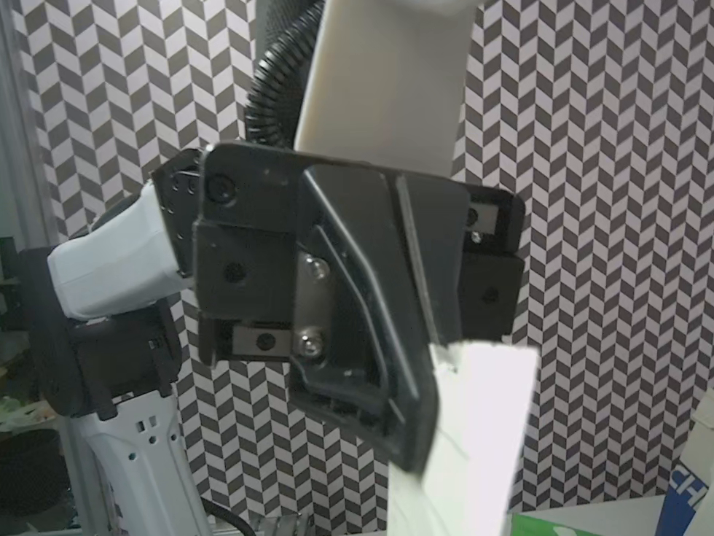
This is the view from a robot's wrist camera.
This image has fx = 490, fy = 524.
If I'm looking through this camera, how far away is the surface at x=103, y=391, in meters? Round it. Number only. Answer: 0.41
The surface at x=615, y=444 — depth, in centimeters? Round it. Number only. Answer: 76
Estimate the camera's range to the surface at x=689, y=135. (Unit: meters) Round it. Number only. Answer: 0.66
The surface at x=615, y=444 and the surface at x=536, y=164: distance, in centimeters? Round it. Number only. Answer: 46
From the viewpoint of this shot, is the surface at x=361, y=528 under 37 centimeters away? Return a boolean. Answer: false
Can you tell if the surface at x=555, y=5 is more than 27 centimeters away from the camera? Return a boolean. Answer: true
